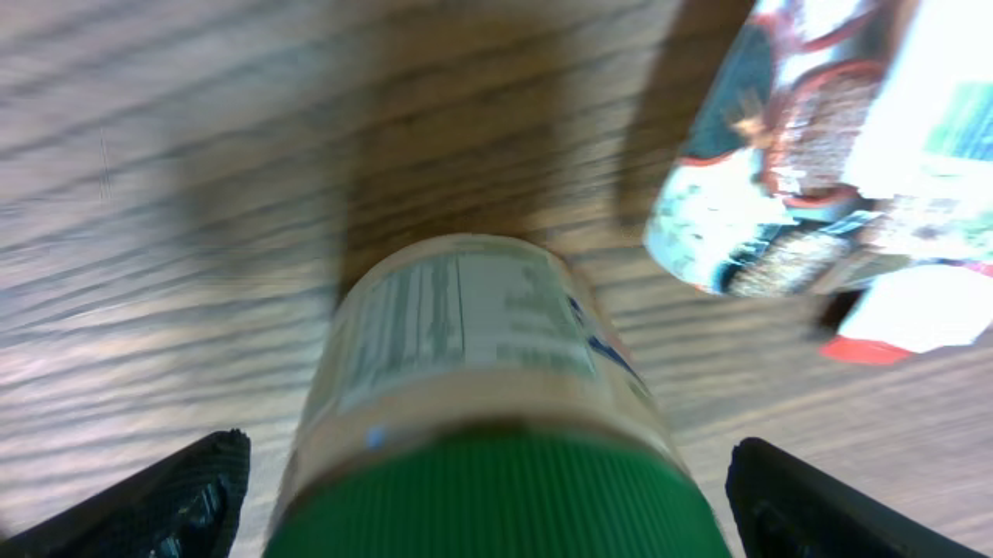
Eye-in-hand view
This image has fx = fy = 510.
Looking at this frame, how far are the fingertips from the green ribbed cap?
Answer: The Euclidean distance from the gripper fingertips to the green ribbed cap is 4.3cm.
